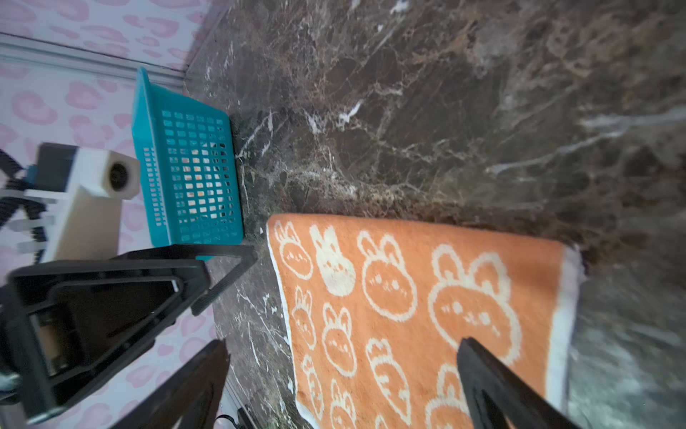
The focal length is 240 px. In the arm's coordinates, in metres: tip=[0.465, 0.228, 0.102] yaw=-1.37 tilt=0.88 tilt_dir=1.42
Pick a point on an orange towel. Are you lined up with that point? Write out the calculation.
Orange towel: pixel (389, 288)
Spot straight below the gripper: (438, 284)
Offset right in the picture: about -0.036 m
Offset up in the picture: about -0.016 m
Picture right, in the arm's axes = (cos(yaw), sin(yaw)) = (cos(-1.37), sin(-1.37)) = (0.199, -0.980)
Picture up, in the arm's axes = (-sin(yaw), cos(yaw)) = (0.980, 0.199)
Move = offset right * picture right + offset up * picture up = -0.036 * (0.199, -0.980) + (-0.016) * (0.980, 0.199) = (-0.023, 0.032) m
Target = tip + move = (0.465, 0.228) + (-0.023, 0.032) = (0.442, 0.260) m
Length of the move = sqrt((-0.023)^2 + 0.032^2) = 0.039 m
Lined up (within 0.02 m)? 0.039 >= 0.02, so no
